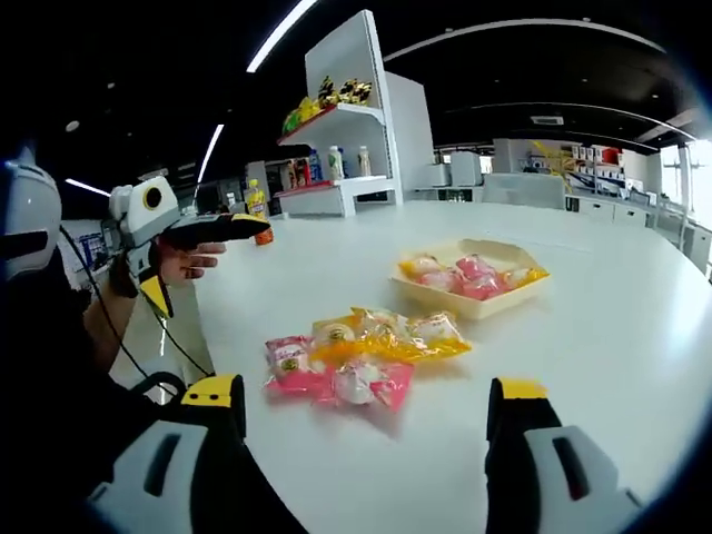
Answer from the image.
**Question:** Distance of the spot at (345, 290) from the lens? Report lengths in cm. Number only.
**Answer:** 32.8

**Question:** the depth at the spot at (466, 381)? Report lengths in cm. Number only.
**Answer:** 15.2

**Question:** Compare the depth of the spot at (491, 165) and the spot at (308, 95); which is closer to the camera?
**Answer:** spot at (308, 95)

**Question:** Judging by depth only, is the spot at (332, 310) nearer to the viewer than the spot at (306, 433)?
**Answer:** no

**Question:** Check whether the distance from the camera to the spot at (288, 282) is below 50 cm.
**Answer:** yes

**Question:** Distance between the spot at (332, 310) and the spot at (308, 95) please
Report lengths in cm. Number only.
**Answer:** 174.8

